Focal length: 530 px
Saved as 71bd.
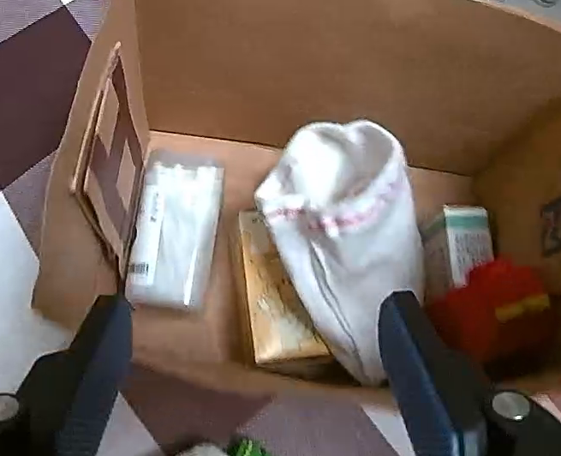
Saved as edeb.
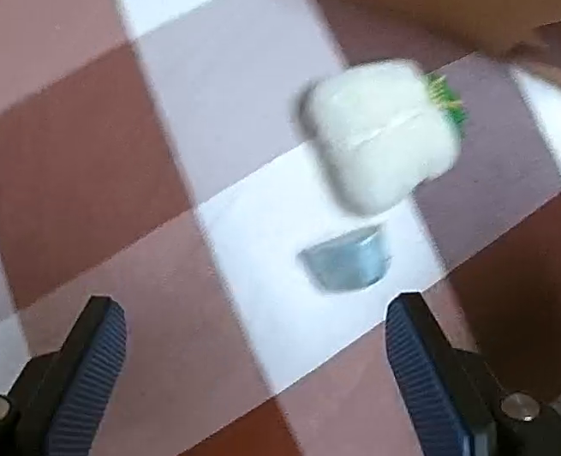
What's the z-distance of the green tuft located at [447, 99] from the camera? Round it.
0.27 metres

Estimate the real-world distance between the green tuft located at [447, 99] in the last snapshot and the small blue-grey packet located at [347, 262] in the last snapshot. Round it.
0.11 metres

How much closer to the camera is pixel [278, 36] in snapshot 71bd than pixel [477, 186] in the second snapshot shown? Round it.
0.06 metres

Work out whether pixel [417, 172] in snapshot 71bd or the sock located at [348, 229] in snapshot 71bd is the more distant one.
pixel [417, 172] in snapshot 71bd

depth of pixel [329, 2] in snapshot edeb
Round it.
0.29 metres

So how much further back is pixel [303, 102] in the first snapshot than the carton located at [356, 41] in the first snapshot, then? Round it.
0.05 metres

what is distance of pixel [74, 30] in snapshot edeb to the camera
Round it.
0.27 metres

